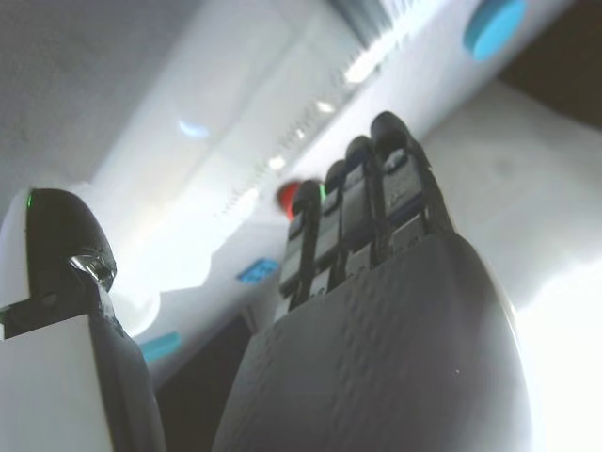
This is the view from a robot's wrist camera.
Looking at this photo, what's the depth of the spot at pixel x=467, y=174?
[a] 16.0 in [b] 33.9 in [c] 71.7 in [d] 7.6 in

[a] 16.0 in

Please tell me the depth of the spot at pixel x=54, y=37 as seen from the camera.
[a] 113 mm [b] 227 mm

[a] 113 mm

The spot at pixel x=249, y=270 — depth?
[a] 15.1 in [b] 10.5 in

[a] 15.1 in

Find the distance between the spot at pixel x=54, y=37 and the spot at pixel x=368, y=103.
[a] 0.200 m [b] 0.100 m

[a] 0.200 m

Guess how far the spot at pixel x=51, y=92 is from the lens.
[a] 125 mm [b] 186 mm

[a] 125 mm

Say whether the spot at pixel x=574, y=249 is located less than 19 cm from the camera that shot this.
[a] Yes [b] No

[b] No

